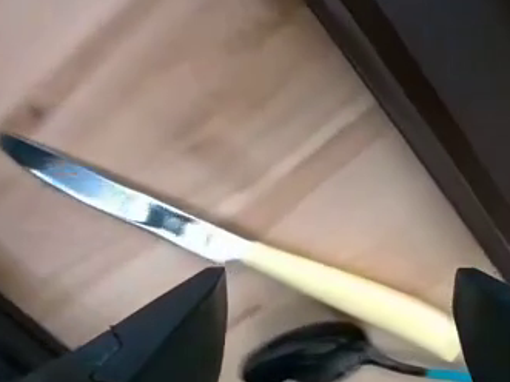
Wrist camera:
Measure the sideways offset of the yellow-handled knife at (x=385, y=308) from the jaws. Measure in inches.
Something like 1.1 in right.
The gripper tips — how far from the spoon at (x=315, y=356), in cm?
Approximately 13.4 cm.
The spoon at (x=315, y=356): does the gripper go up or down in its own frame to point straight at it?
Move the gripper down.
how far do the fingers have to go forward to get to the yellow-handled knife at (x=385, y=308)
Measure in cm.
10.6 cm more.
